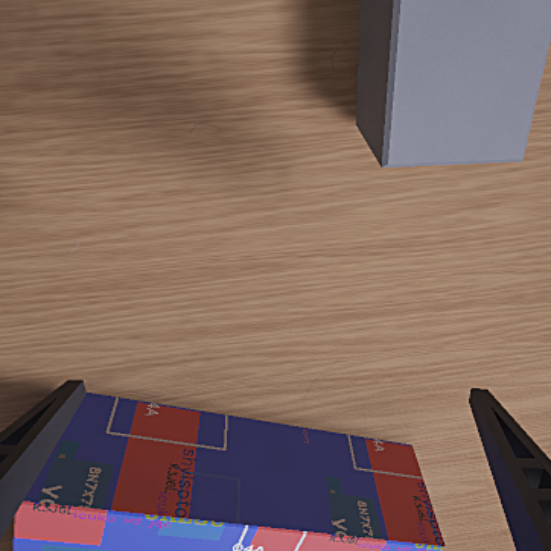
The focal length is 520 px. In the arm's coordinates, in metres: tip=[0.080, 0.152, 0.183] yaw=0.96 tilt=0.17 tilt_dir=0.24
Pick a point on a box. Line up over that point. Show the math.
Box: pixel (212, 542)
Going straight down, the gripper lands at: (266, 239)
Offset right in the image ≈ -0.030 m
Offset up in the image ≈ -0.109 m
Image right, in the arm's axes = (cos(yaw), sin(yaw)) = (cos(0.96), sin(0.96)) = (0.574, 0.819)
Image up, in the arm's axes = (-sin(yaw), cos(yaw)) = (-0.819, 0.574)
Move = offset right · image right + offset up · image up = -0.030 · (0.574, 0.819) + (-0.109) · (-0.819, 0.574) = (0.072, -0.087) m
Goal = tip + move = (0.080, 0.152) + (0.072, -0.087) = (0.152, 0.065) m
Length of the move = √(0.072² + (-0.087)²) = 0.113 m
Lined up already (within 0.02 m)? 0.113 ≥ 0.02, so no
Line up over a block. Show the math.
Block: pixel (454, 44)
Going straight down, the gripper lands at: (266, 239)
Offset right in the image ≈ 0.049 m
Offset up in the image ≈ 0.076 m
Image right, in the arm's axes = (cos(yaw), sin(yaw)) = (cos(0.96), sin(0.96)) = (0.574, 0.819)
Image up, in the arm's axes = (-sin(yaw), cos(yaw)) = (-0.819, 0.574)
Move = offset right · image right + offset up · image up = 0.049 · (0.574, 0.819) + 0.076 · (-0.819, 0.574) = (-0.034, 0.084) m
Goal = tip + move = (0.080, 0.152) + (-0.034, 0.084) = (0.046, 0.236) m
Length of the move = √((-0.034)² + 0.084²) = 0.091 m
Lined up already (within 0.02 m)? 0.091 ≥ 0.02, so no
